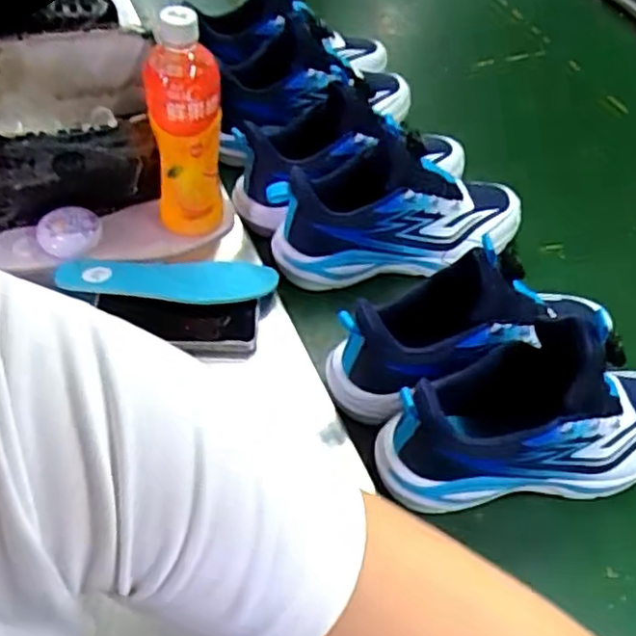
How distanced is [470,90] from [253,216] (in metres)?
0.637

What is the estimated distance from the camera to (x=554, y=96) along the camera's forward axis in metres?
1.102

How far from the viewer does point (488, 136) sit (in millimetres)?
1306

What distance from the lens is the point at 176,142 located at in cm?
60.0

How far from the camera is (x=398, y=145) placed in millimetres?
669

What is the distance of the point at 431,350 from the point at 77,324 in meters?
0.380

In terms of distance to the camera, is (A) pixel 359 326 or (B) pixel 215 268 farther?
(B) pixel 215 268

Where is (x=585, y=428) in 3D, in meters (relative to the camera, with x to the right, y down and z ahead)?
(0.209, 0.086, 0.528)

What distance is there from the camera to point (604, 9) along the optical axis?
1251 millimetres

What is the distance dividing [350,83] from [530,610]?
583 millimetres

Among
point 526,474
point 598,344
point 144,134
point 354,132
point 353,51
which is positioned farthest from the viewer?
point 353,51

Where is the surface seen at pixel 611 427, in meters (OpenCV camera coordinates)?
(0.238, 0.089, 0.550)

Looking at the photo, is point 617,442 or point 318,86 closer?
point 617,442

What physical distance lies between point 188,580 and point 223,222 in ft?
1.578

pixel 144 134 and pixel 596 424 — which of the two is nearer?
pixel 596 424

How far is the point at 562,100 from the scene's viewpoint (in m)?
1.105

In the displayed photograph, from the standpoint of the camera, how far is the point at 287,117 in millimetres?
750

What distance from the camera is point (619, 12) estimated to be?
1.232 m

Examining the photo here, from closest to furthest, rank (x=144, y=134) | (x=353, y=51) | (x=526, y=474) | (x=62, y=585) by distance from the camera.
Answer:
(x=62, y=585) < (x=526, y=474) < (x=144, y=134) < (x=353, y=51)

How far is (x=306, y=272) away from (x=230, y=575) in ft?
1.542

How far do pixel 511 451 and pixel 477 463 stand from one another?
1.08 inches

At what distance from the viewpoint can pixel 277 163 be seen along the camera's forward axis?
2.242ft

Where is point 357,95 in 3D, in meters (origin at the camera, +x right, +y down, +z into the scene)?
(0.041, -0.234, 0.721)
